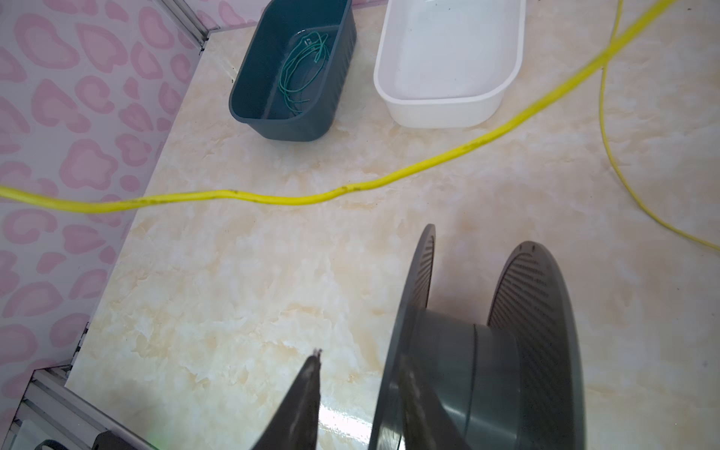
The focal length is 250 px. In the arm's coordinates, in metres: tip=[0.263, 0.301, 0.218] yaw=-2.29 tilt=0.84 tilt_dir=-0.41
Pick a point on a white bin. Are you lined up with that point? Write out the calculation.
White bin: pixel (448, 61)
Going straight down, the gripper lands at: (414, 334)
Gap right in the picture ~ 0.075 m
Gap up in the picture ~ 0.346 m
Picture right, in the arm's axes = (cos(yaw), sin(yaw)) = (cos(-2.29), sin(-2.29)) = (-0.659, -0.752)
Picture up, in the arm's axes = (-sin(yaw), cos(yaw)) = (0.752, -0.659)
Move = gap right * picture right + gap up * picture up = 0.075 * (-0.659, -0.752) + 0.346 * (0.752, -0.659) = (0.211, -0.284) m
New position = tip + move = (0.263, 0.301) + (0.211, -0.284) = (0.474, 0.017) m
Length of the move = sqrt(0.211**2 + (-0.284)**2) = 0.354 m
Lined up (within 0.02 m)? 0.354 >= 0.02, so no
